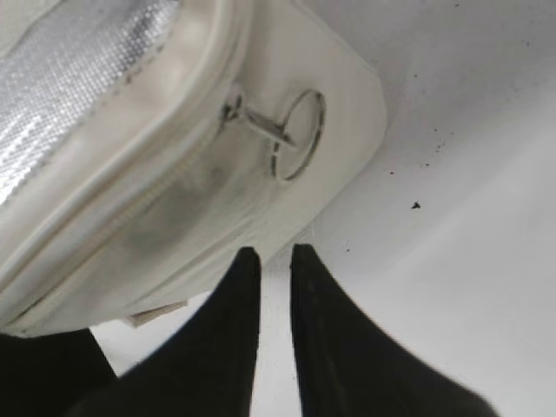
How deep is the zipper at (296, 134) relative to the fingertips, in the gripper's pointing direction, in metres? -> Roughly 0.021 metres.
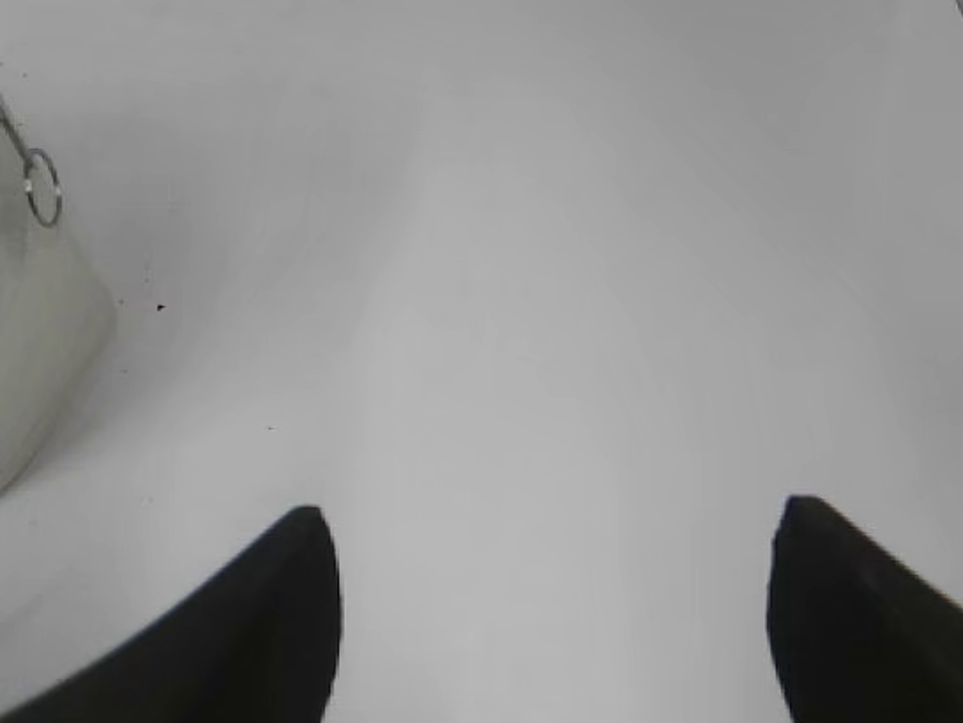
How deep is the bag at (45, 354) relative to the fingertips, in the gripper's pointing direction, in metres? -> Roughly 0.236 metres.
